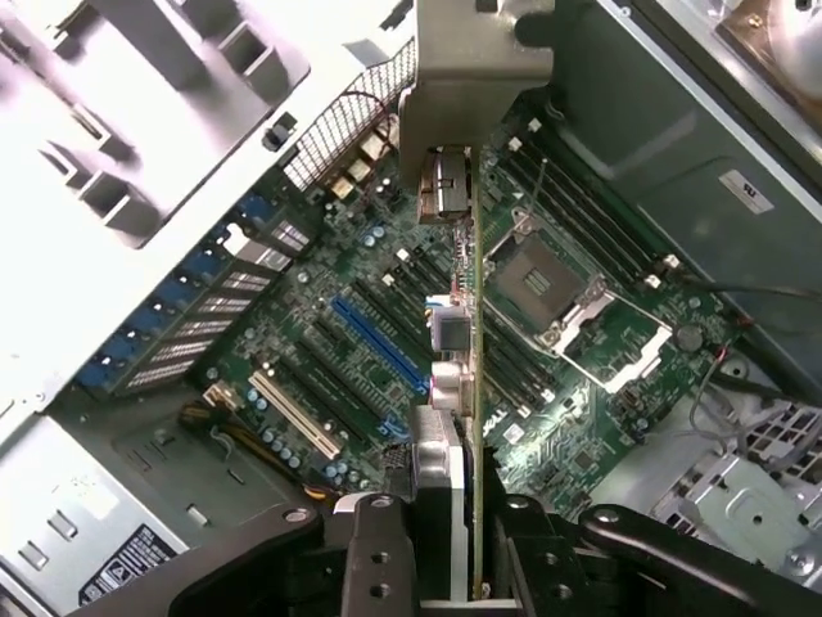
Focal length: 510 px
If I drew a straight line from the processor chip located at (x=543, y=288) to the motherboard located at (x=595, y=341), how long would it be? 5.7 cm
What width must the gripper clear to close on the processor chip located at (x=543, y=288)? 5.7 cm
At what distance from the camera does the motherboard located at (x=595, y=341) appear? 38.6 cm
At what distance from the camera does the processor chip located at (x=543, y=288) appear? 38.3 cm
